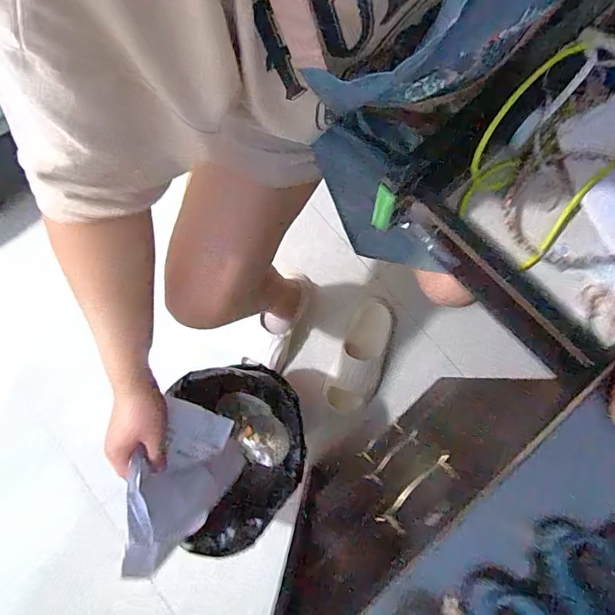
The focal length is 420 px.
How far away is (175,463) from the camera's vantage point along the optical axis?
0.54 m

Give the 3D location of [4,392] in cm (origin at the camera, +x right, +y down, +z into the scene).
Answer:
(-85.2, 23.7, 123.7)

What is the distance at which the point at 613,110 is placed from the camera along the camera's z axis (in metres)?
0.41

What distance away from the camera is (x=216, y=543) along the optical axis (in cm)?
67.6

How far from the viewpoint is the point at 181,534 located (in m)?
0.51

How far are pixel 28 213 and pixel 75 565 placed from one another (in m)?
0.82

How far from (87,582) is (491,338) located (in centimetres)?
98.9

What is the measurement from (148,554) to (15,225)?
0.95 m

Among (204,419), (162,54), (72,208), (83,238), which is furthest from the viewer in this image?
(204,419)

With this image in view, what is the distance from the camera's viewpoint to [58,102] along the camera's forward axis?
241 mm

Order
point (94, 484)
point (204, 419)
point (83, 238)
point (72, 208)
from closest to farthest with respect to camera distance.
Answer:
1. point (72, 208)
2. point (83, 238)
3. point (204, 419)
4. point (94, 484)

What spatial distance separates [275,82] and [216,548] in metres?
0.67

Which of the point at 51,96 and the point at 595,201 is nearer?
the point at 51,96

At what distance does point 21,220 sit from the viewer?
42.27 inches

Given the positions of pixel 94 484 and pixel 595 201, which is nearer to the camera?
pixel 595 201

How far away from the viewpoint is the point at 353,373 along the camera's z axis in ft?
3.04

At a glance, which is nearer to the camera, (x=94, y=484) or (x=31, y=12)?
(x=31, y=12)

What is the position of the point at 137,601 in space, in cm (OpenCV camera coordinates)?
(-35.3, 61.5, 92.8)

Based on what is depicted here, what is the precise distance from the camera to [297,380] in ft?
3.24

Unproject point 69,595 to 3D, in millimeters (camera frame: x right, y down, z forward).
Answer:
(-488, 592, 918)

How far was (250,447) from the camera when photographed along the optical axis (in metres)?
0.91

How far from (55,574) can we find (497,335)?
1.07m

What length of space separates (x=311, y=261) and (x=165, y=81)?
0.78m
